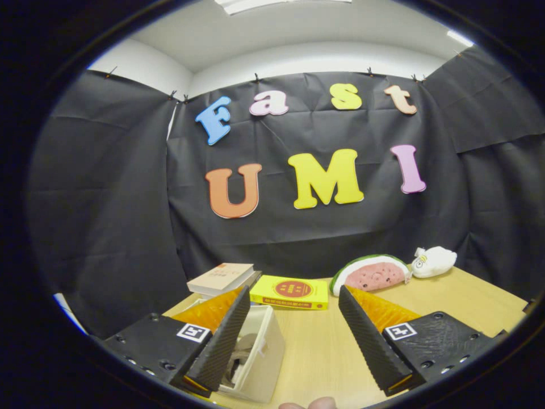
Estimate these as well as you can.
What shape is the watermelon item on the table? It is shaped like a half-round slice.
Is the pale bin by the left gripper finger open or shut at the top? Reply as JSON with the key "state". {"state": "open"}
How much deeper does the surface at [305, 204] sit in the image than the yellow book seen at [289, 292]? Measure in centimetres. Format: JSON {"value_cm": 34.5}
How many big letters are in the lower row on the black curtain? There are three letters in the lower row.
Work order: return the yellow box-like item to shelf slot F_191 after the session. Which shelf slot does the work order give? Slot F_191
